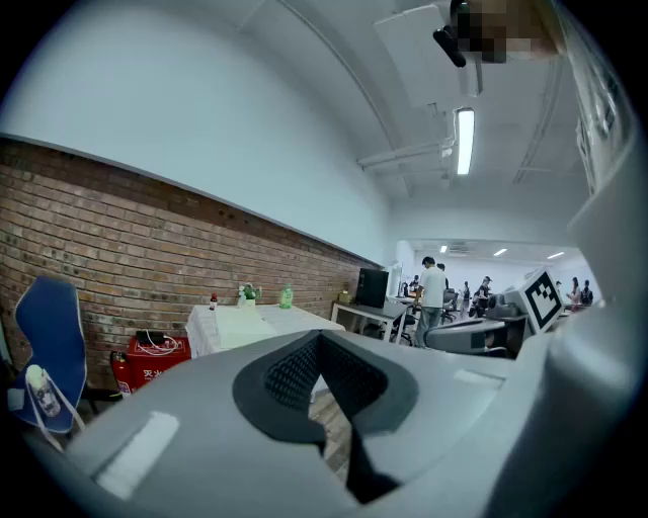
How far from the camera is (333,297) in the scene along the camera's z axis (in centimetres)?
197.4

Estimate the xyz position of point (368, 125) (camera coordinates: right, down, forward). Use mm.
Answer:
(676, -1903, 1755)

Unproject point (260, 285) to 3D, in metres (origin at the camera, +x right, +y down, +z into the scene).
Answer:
(-0.483, 0.229, 1.161)

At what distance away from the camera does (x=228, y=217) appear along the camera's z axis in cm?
93.8

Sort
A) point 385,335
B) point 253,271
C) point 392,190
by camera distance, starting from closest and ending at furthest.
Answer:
point 253,271 → point 385,335 → point 392,190

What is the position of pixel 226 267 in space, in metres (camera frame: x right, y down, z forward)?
(-0.648, 0.071, 0.945)

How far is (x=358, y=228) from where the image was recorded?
2155 millimetres

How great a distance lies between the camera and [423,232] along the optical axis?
2970mm

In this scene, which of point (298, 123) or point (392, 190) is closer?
point (298, 123)

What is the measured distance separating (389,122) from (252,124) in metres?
1.945

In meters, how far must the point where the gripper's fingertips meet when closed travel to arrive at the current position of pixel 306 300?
1.531

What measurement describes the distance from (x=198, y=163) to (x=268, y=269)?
2.924ft

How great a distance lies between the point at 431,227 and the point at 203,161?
380.6cm

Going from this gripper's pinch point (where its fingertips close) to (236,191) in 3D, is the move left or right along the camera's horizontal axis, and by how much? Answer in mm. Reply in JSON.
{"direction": "left", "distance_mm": 538}

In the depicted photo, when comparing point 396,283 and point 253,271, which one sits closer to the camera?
point 253,271

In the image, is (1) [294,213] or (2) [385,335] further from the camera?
(2) [385,335]

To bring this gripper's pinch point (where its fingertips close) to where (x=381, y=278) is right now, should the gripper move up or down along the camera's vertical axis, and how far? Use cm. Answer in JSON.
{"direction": "down", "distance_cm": 23.0}

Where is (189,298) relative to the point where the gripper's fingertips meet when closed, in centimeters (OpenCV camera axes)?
(-82.0, 20.6, 64.6)

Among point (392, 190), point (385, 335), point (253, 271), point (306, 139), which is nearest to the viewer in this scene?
point (253, 271)

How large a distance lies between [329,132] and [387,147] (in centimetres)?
113.8

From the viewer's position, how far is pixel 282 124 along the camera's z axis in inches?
41.00

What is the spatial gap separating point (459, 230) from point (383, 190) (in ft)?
6.053

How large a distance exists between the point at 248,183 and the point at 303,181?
530 mm

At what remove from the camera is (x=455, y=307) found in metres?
3.516

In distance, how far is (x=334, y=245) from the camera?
1.717 metres

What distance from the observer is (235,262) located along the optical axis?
99.8 cm

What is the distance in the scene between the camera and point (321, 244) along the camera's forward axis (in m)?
1.732
